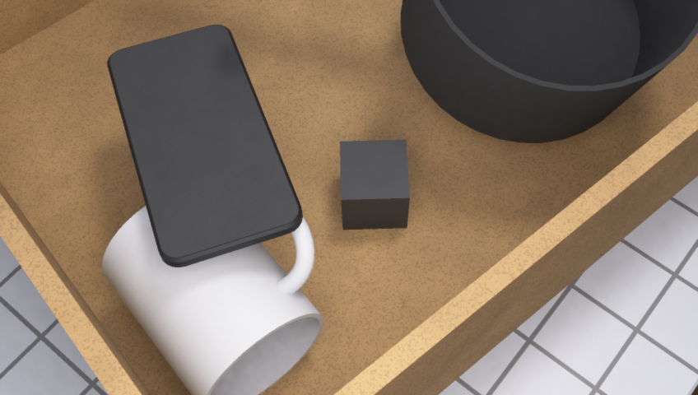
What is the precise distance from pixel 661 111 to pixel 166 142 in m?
0.338

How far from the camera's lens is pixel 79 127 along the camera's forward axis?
58.8 cm

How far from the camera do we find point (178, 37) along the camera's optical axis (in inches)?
20.15

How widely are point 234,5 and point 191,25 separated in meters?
0.036

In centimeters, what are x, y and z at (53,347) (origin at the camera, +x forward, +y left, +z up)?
(51.6, 18.0, -9.2)

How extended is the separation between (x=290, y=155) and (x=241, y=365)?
0.488 ft

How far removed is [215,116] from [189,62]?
0.149 feet

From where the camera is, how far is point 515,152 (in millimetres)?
571

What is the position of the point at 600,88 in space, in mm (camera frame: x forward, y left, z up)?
(456, -135, 59)

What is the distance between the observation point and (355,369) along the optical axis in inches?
19.80

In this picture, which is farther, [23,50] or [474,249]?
[23,50]

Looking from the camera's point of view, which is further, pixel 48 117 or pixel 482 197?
pixel 48 117

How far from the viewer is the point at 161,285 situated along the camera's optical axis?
44.9cm

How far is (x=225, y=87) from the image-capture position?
488 millimetres

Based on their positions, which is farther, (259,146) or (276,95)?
(276,95)

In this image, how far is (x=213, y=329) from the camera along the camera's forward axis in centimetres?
43.3

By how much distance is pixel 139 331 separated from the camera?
0.517 meters
